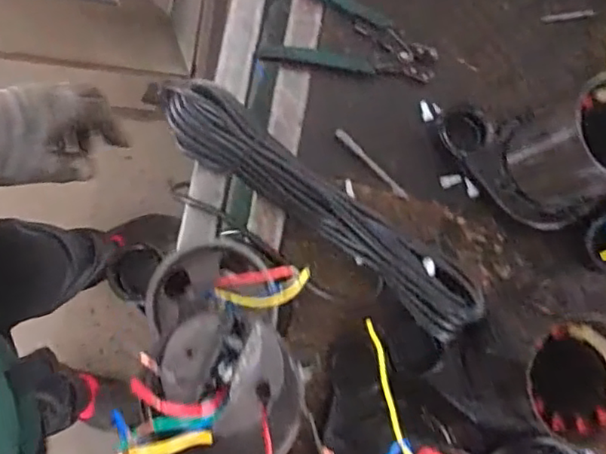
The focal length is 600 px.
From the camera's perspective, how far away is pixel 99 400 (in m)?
1.306

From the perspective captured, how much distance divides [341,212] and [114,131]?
0.219 metres

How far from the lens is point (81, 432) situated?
1273 millimetres

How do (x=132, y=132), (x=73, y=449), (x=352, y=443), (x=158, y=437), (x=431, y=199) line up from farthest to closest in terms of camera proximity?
1. (x=132, y=132)
2. (x=73, y=449)
3. (x=431, y=199)
4. (x=352, y=443)
5. (x=158, y=437)

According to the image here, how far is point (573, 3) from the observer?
65.0 centimetres

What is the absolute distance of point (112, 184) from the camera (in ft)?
4.599

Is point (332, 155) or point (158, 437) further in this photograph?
point (332, 155)

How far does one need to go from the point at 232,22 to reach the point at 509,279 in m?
0.397

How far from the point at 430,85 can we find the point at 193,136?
0.257 metres

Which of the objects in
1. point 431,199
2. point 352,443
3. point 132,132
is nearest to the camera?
point 352,443

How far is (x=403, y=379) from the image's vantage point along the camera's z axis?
58.2cm

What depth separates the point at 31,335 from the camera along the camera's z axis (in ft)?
4.266

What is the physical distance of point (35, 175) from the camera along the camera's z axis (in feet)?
1.524

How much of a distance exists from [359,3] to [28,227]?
0.611 m

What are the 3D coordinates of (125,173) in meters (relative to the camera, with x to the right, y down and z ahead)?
(-0.428, -0.130, 1.409)

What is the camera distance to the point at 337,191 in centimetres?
56.2

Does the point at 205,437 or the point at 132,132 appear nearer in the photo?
the point at 205,437

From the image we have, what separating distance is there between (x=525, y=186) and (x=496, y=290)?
0.110 metres

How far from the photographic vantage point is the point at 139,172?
140.9cm

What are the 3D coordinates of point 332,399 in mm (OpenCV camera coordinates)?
(26, 159, 588)

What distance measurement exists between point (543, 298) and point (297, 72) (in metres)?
0.338

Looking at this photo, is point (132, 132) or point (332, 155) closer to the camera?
point (332, 155)

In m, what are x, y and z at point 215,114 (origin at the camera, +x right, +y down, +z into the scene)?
(-0.087, -0.113, 0.580)
